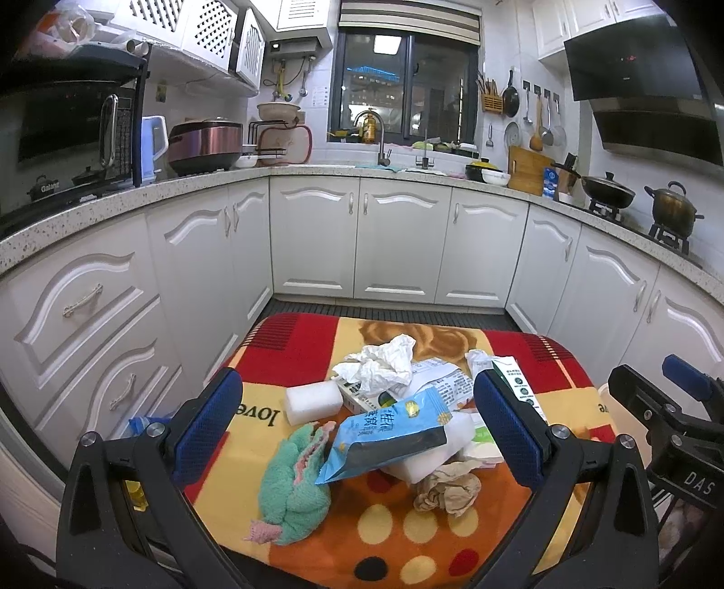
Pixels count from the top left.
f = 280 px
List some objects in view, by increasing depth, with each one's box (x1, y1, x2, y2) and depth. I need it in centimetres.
green towel: [247, 421, 336, 546], 15.9 cm
brown crumpled paper: [414, 460, 482, 517], 18.0 cm
blue snack bag: [315, 387, 452, 484], 18.4 cm
white foam block: [382, 411, 475, 484], 22.9 cm
white foam block: [285, 381, 343, 425], 27.2 cm
white crumpled tissue: [332, 334, 416, 396], 29.5 cm
white crumpled tissue: [465, 349, 497, 381], 34.1 cm
metal pot: [167, 118, 243, 175], 84.3 cm
black frying pan: [502, 68, 520, 117], 126.7 cm
blue snack bag: [542, 167, 559, 199], 129.0 cm
wooden cutting board: [508, 146, 554, 196], 134.9 cm

